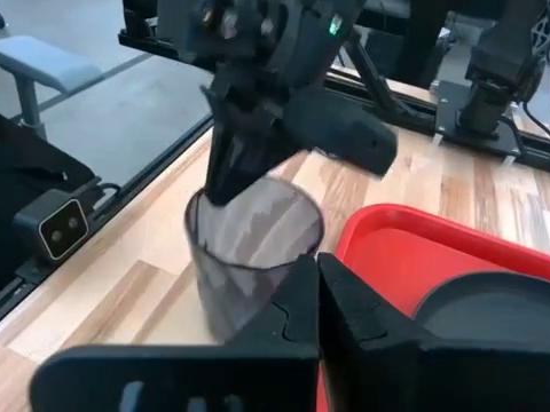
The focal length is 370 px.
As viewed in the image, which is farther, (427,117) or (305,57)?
(427,117)

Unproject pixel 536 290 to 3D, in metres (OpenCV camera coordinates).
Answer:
(0.230, 0.074, 0.326)

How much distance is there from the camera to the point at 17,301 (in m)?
0.29

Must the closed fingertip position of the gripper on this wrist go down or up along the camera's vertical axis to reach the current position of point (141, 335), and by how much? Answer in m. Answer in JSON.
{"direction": "down", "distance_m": 0.080}

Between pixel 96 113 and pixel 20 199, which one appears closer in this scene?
pixel 20 199

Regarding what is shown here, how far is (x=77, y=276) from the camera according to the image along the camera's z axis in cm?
31.4

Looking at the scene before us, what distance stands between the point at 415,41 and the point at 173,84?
1442 millimetres

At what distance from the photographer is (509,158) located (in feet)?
1.76

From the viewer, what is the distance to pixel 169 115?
1.81m

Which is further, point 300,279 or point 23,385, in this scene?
point 23,385

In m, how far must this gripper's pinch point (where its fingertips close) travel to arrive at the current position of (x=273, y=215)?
0.14

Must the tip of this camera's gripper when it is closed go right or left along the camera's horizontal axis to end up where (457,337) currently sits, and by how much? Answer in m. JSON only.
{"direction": "right", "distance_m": 0.137}

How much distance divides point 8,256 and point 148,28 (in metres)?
0.42

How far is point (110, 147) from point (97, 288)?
4.671ft

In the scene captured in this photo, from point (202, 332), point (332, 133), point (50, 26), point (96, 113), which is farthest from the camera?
point (50, 26)

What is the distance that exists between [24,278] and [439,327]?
1.115ft

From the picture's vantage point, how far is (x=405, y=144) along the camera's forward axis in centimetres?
54.4

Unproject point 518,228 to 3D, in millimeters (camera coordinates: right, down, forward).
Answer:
(290, 27, 444)

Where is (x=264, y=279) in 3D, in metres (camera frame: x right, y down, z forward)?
(-0.006, 0.039, 0.198)

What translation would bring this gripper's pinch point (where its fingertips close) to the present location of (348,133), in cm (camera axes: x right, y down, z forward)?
(2.6, -5.5, 7.2)

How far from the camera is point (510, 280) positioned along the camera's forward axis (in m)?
0.33

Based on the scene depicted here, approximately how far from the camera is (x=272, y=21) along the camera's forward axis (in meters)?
0.20

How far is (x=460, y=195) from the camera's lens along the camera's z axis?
0.48 m

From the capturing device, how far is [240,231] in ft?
0.83

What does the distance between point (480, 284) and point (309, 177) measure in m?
0.22

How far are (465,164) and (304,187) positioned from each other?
0.834 ft

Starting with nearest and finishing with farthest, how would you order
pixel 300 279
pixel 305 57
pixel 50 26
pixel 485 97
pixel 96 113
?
1. pixel 300 279
2. pixel 305 57
3. pixel 485 97
4. pixel 96 113
5. pixel 50 26
